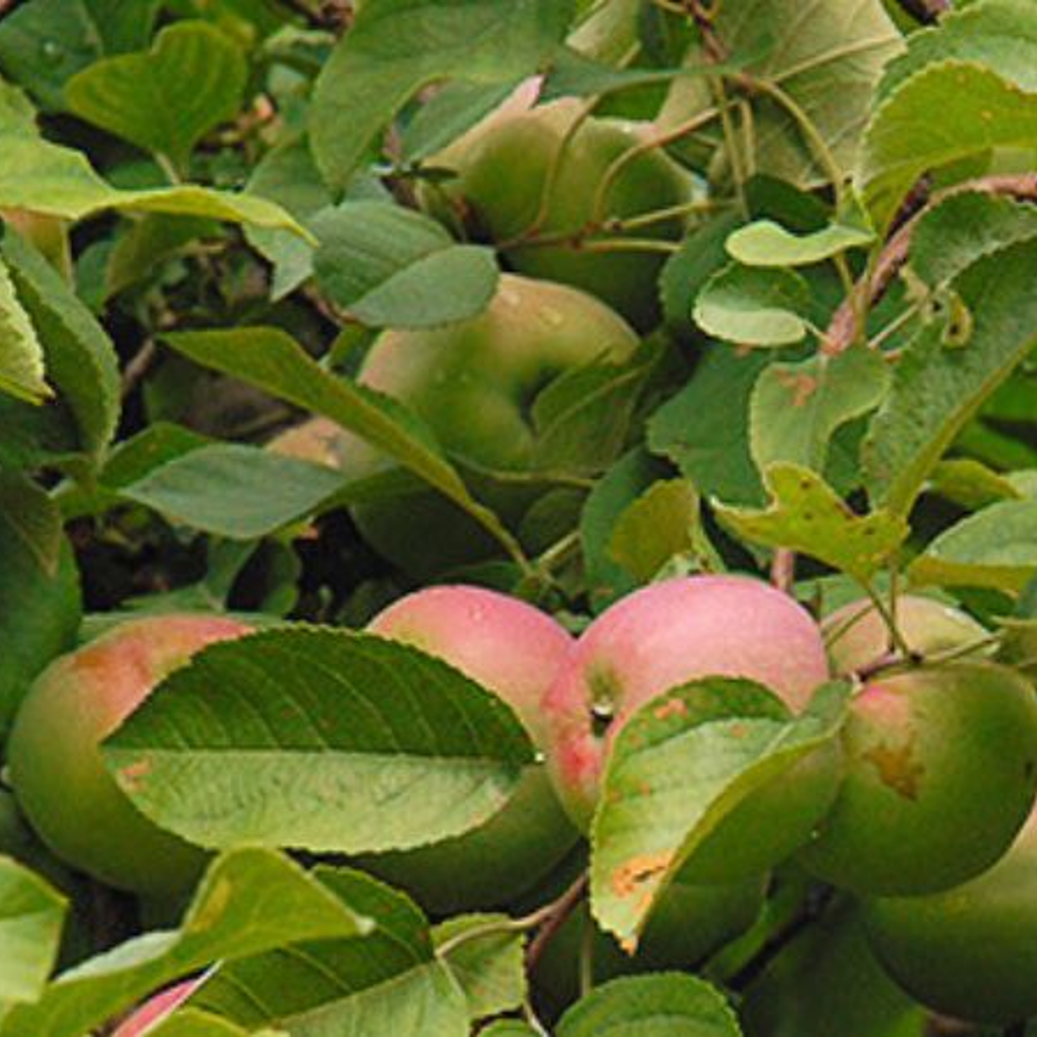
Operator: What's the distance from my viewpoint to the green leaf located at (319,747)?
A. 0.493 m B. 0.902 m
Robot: B. 0.902 m
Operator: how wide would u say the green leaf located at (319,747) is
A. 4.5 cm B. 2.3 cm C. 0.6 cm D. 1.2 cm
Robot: A. 4.5 cm
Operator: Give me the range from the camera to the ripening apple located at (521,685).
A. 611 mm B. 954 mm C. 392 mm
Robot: B. 954 mm
